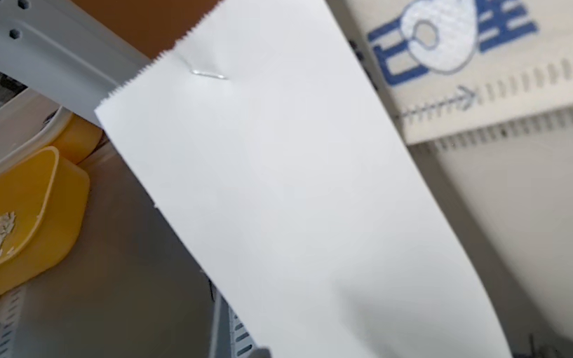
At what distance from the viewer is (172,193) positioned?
134 millimetres

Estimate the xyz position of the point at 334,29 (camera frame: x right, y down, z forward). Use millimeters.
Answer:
(8, -23, 75)

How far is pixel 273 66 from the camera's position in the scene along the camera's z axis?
89 mm

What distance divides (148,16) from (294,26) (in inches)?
27.09

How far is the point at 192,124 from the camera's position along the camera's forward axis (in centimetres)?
11.7

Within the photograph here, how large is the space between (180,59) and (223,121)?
16 mm

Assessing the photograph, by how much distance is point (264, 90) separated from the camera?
0.310 ft

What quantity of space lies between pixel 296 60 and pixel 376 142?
0.066 ft

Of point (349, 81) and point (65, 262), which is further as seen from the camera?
point (65, 262)

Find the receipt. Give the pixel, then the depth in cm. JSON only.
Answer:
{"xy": [314, 204], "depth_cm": 9.8}

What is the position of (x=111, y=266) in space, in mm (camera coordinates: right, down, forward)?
(-209, 96, 697)

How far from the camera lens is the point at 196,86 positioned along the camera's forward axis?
0.362 ft

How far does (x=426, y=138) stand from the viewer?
72 mm

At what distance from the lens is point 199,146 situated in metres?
0.118

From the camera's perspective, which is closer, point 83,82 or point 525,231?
point 525,231

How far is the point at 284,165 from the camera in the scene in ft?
0.327

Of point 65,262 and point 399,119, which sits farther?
point 65,262

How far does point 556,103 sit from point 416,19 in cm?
2.4
